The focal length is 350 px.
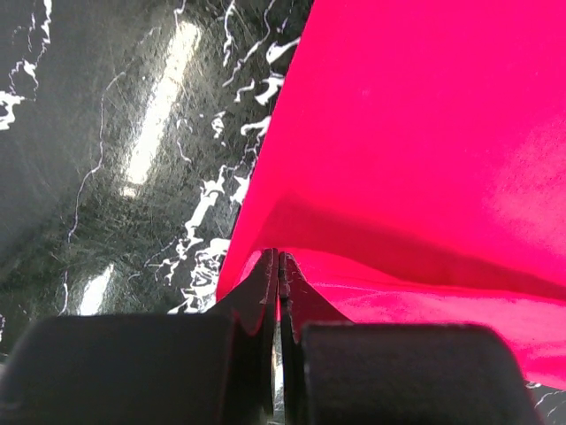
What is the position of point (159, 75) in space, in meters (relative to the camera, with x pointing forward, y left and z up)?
(0.162, 0.059, 0.066)

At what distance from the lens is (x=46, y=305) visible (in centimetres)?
22.1

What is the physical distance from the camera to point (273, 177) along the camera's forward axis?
19.0 cm

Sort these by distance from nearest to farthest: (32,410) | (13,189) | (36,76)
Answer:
(32,410) < (36,76) < (13,189)

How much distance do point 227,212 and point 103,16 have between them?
10.9 centimetres

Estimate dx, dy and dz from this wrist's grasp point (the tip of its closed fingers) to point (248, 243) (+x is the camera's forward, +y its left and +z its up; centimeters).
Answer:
(6.0, 2.0, 0.2)

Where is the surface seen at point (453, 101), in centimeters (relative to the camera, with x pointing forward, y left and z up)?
(17.5, -8.6, 5.9)

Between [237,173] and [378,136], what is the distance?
78 millimetres

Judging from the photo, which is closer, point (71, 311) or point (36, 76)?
point (36, 76)

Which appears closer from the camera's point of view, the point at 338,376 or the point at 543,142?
the point at 338,376

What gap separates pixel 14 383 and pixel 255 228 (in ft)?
0.571

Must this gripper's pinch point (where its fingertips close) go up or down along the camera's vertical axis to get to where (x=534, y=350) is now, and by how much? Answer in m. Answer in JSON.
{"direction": "down", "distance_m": 0.085}

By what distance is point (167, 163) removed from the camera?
183 millimetres

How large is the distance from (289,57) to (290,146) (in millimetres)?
43

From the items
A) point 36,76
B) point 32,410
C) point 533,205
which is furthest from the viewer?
point 533,205

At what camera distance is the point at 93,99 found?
0.542 ft

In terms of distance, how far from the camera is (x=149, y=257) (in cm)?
21.0

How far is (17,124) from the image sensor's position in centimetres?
16.8

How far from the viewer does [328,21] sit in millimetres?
155

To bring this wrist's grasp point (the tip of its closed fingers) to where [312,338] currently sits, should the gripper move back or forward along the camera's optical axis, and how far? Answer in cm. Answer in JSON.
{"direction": "back", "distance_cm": 11.6}

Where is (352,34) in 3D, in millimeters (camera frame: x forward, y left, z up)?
(158, -31, 83)

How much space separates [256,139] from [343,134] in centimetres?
4.5

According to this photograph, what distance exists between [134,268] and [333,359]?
20.7cm

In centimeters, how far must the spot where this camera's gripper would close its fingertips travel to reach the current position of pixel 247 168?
6.2

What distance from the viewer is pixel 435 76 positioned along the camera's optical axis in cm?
16.9

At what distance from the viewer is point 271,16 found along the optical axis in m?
0.154

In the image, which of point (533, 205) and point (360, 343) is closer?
point (360, 343)
